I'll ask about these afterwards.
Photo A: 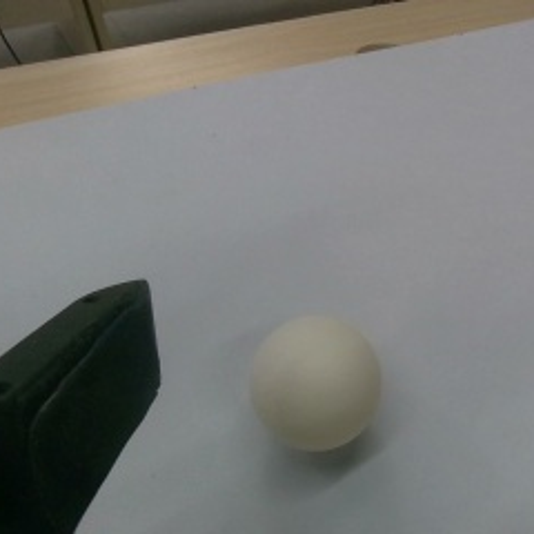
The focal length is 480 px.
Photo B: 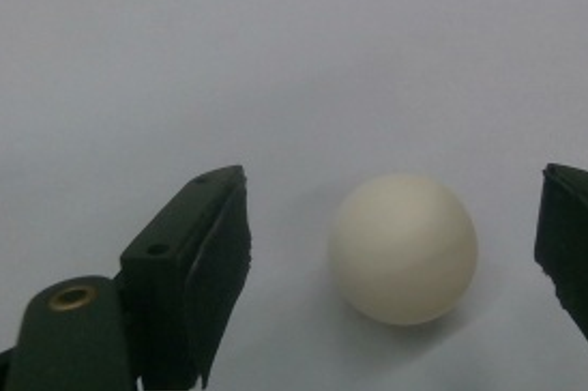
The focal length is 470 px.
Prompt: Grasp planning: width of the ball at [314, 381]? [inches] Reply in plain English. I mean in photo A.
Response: I'd put it at 1.5 inches.

